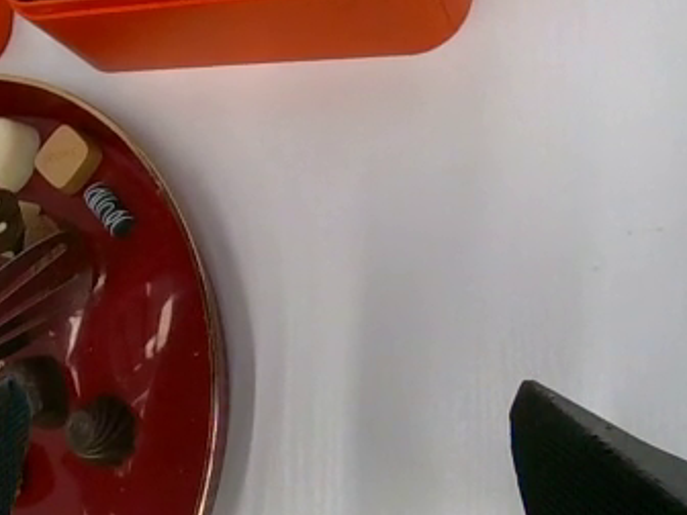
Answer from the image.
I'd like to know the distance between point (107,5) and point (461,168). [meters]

0.147

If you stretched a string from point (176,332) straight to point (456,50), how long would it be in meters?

0.155

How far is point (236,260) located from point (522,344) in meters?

0.117

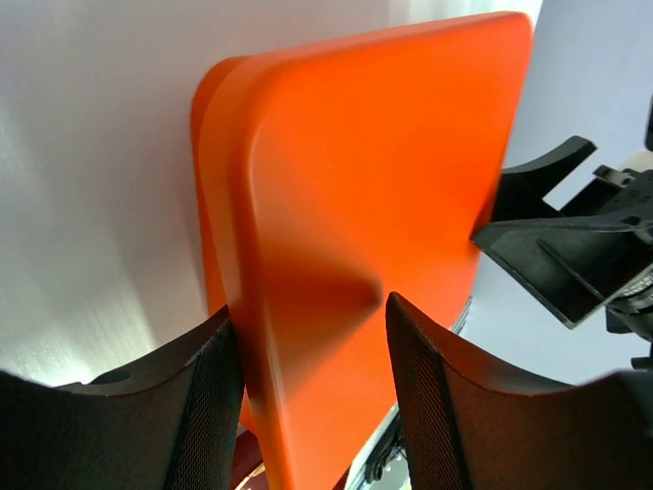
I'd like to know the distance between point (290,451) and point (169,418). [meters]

0.086

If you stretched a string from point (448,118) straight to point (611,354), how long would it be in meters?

0.786

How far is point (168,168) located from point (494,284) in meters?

0.772

